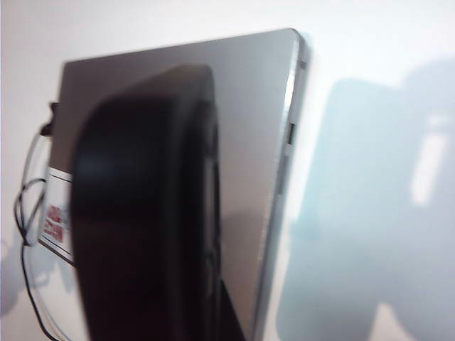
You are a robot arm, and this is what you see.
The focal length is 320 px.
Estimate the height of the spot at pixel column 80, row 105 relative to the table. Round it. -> 2 cm
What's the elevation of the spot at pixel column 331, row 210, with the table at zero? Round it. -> 0 cm
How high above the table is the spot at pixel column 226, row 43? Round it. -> 2 cm
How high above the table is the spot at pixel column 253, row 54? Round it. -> 2 cm
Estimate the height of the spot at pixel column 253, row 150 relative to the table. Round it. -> 2 cm
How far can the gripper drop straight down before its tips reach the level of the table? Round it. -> 13 cm
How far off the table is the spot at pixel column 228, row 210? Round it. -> 2 cm
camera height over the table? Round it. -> 20 cm
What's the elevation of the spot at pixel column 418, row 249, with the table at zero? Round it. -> 0 cm
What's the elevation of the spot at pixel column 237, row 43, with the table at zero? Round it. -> 2 cm
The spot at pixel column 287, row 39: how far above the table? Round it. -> 2 cm
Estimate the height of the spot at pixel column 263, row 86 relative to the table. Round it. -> 2 cm
